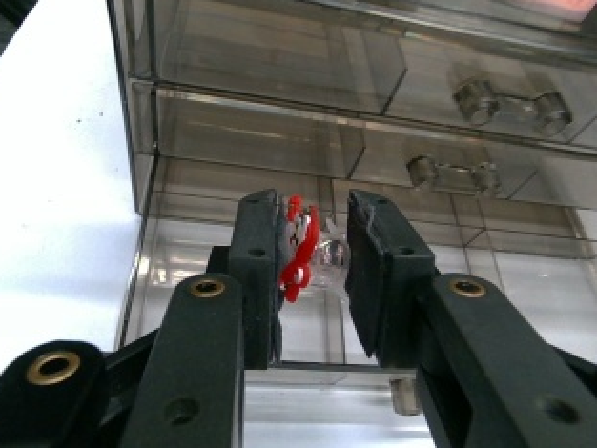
pixel of the lowest drawer: (462, 262)
